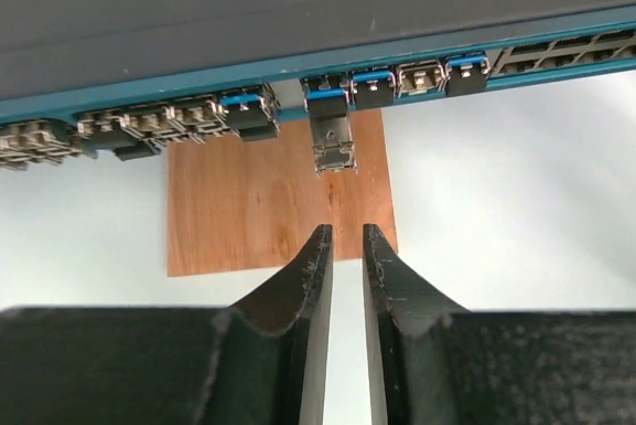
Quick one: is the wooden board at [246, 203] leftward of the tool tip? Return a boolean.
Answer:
true
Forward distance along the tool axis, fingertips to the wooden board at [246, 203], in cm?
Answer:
16.9
